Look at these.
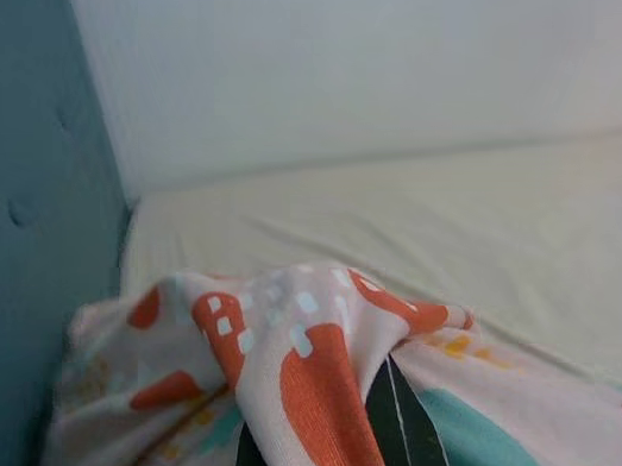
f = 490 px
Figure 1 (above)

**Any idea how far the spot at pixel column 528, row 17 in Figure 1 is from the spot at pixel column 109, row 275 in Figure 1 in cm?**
82.9

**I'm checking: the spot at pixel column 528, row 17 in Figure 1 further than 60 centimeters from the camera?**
Yep.

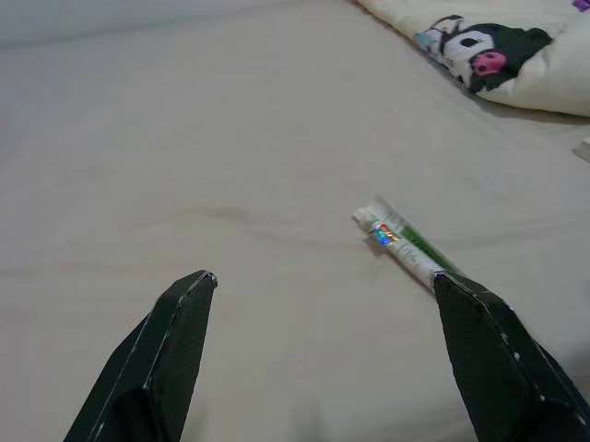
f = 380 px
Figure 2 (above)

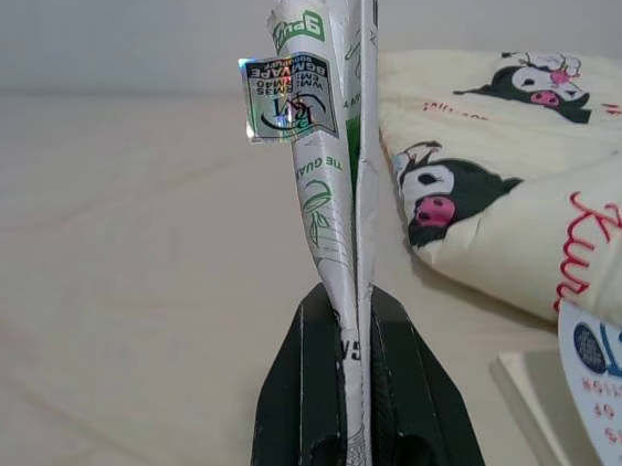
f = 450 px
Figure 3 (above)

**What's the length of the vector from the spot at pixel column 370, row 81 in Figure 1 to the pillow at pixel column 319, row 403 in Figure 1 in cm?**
86.6

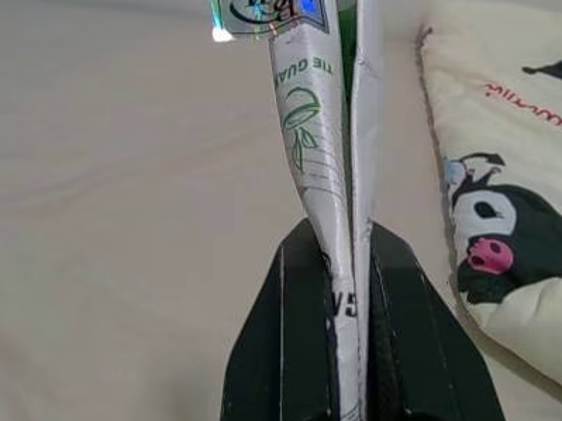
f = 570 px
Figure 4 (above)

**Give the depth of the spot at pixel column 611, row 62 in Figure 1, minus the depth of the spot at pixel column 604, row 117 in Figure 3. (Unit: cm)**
27.8

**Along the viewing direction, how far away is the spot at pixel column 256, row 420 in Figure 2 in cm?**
25.7

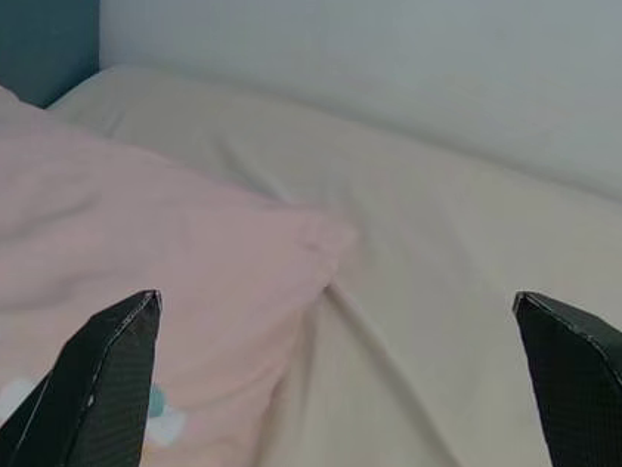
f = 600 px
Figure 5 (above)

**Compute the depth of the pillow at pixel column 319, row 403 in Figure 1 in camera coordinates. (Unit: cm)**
7.2

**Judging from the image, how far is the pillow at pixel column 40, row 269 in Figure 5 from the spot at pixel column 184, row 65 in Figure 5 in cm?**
56.7

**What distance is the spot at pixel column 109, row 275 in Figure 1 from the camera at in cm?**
69.9

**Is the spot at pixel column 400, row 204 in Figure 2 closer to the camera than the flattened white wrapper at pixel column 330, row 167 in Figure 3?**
Nope.

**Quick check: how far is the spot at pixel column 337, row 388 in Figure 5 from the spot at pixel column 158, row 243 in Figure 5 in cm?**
19.2

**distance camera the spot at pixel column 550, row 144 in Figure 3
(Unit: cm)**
59.0

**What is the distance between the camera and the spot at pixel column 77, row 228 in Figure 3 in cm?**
50.7

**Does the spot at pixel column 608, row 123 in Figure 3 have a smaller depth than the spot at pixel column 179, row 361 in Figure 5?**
Nope.

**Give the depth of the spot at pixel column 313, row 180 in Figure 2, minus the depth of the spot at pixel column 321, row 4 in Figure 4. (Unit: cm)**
32.1

